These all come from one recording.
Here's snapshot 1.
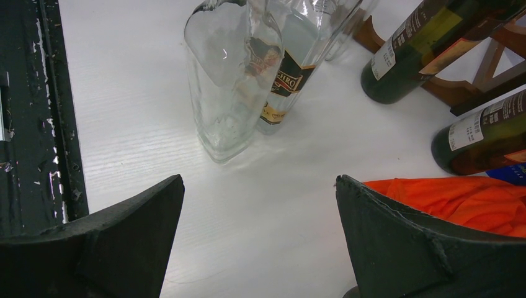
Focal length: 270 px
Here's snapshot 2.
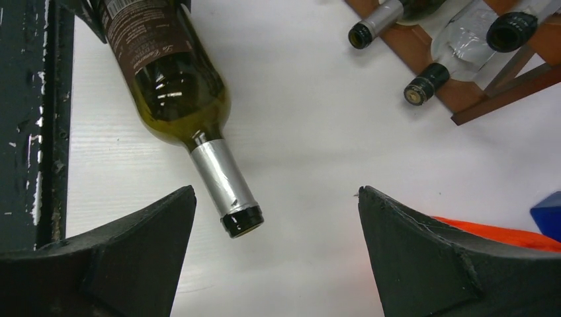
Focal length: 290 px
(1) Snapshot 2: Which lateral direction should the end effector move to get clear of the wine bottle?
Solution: right
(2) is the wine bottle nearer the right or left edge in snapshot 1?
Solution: right
